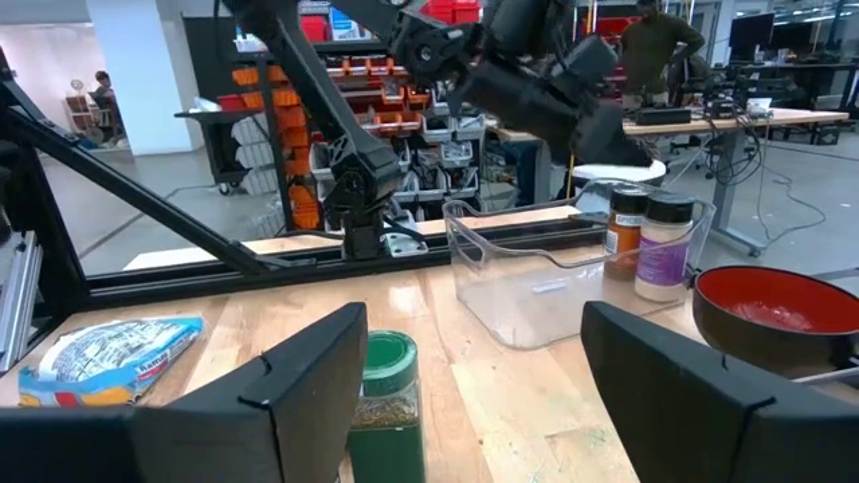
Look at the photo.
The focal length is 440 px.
Question: With the gripper at the image centre, which of its sides is less likely to bump the jar located at (666, 226), left or right?
Options: left | right
Answer: left

Question: False or true: from the camera, it is false that the food packet located at (105, 360) is right of the jar located at (666, 226)?
Options: false | true
Answer: true

